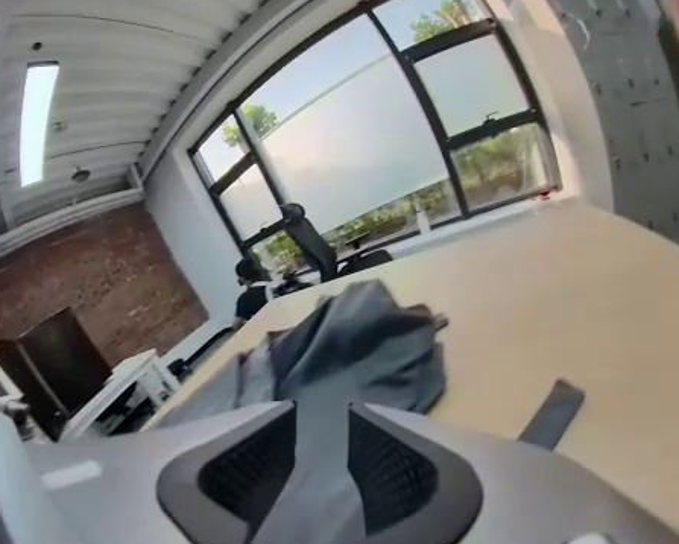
Depth-wise, of the shirt at pixel (357, 348) and pixel (161, 259), the nearer is the shirt at pixel (357, 348).
Pixel (366, 149) has a depth from the camera of 1.99 m.
The camera is separated from pixel (426, 98) by 1.60 m.
Pixel (488, 306) is at a depth of 0.28 m.
Pixel (233, 221) lies at roughly 2.75 m from the camera.
